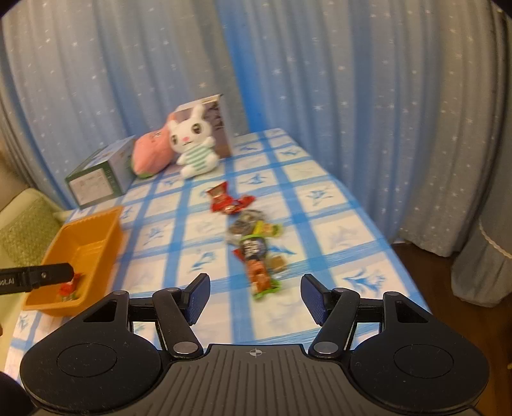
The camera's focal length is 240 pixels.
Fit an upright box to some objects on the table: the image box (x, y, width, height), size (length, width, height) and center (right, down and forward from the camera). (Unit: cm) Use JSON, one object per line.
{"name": "snack packet", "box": [240, 235, 40, 64], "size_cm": [10.3, 4.0, 2.7], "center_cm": [0.4, 8.3, 34.8]}

